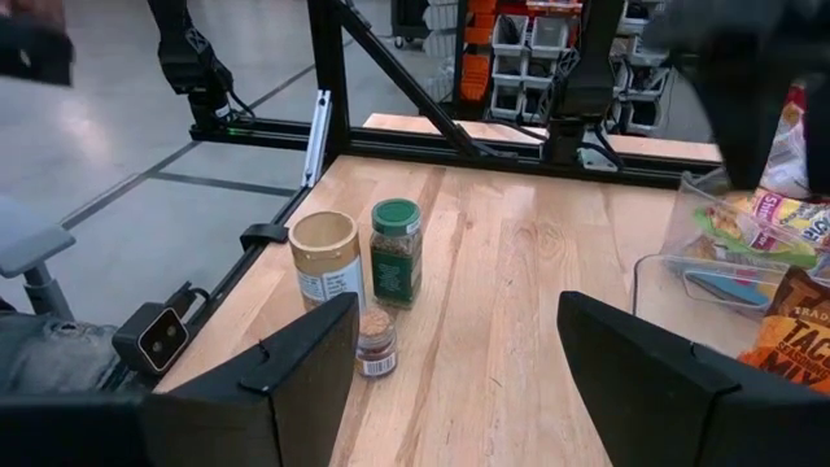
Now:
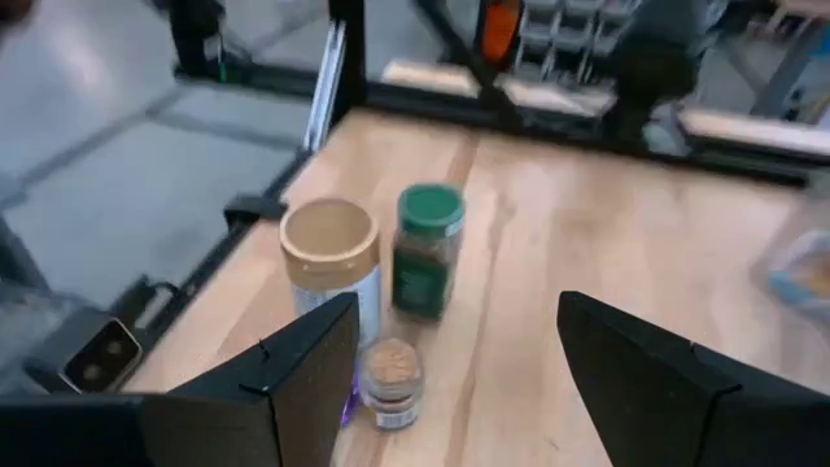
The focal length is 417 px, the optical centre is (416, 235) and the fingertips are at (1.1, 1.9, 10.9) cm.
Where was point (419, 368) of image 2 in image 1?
[391, 326]
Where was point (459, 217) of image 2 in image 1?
[416, 219]
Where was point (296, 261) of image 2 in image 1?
[300, 253]
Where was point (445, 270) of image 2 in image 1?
[410, 261]
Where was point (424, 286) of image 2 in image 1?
[396, 274]
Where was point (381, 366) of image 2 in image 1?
[365, 324]
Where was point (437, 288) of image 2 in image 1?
[406, 276]
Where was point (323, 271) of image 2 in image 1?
[320, 259]
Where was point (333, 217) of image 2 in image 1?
[326, 222]
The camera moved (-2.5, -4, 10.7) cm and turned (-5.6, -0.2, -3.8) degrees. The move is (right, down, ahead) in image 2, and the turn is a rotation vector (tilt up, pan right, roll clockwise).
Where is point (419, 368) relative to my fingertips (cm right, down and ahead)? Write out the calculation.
Same point in image 1: (391, 326)
Lens distortion: small
Without the rotation = (391, 326) rotated by (5.6, 0.2, 3.8) degrees = (388, 282)
Disparity in y = 282 - 368 = -86 px
Pixels from centre = 282 - 235 = 47 px
Depth = (focal length × move down - pixels from centre × move ahead) / disparity = (417 × (-4) - 47 × 10.7) / (-86) = (-1668 - 502.9) / (-86) = -2170.9 / (-86) = 25.2 cm
Right of the camera = (x - centre x) × depth / focal length = (419 - 416) × 25.2 / 417 = 0.2 cm
Down from the camera = (y - centre y) × depth / focal length = (368 - 235) × 25.2 / 417 = 8.0 cm
From the fingertips = (right, down, depth) - fingertips = (0.2, 8.0, 25.2) - (1.1, 1.9, 10.9) = (-0.9, 6.1, 14.3) cm
Between the fingers? no
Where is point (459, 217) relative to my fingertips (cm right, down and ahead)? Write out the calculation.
Same point in image 1: (416, 219)
Lens distortion: small
Without the rotation = (416, 219) rotated by (5.6, 0.2, 3.8) degrees = (420, 178)
Disparity in x = 420 - 459 = -39 px
Pixels from centre = 420 - 416 = 4 px
Depth = (focal length × move right - pixels from centre × move ahead) / disparity = (417 × (-2.5) - 4 × 10.7) / (-39) = (-1042.5 - 42.8) / (-39) = -1085.3 / (-39) = 27.8 cm
Right of the camera = (x - centre x) × depth / focal length = (459 - 416) × 27.8 / 417 = 2.9 cm
Down from the camera = (y - centre y) × depth / focal length = (217 - 235) × 27.8 / 417 = -1.2 cm
From the fingertips = (right, down, depth) - fingertips = (2.9, -1.2, 27.8) - (1.1, 1.9, 10.9) = (1.8, -3.1, 16.9) cm
Between the fingers? no
